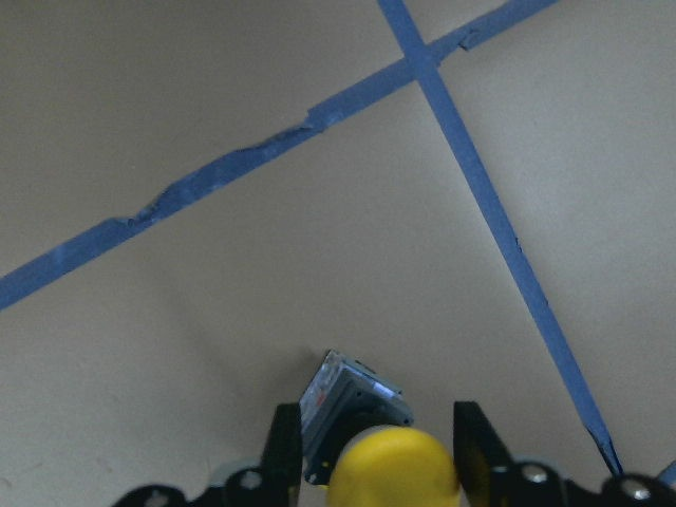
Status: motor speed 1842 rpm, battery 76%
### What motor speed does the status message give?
1842 rpm

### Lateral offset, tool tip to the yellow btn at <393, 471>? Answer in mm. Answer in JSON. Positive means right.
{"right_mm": 3}

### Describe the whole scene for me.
A pale, plain surface is marked with strips of blue tape that cross near the top. At the bottom edge, two dark gripper fingers sit on either side of a round yellow object. Just behind it is a small grey and black boxy device.

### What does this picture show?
It shows a robot gripper around a yellow rounded object and a small grey and black device, above a pale surface marked with blue tape.

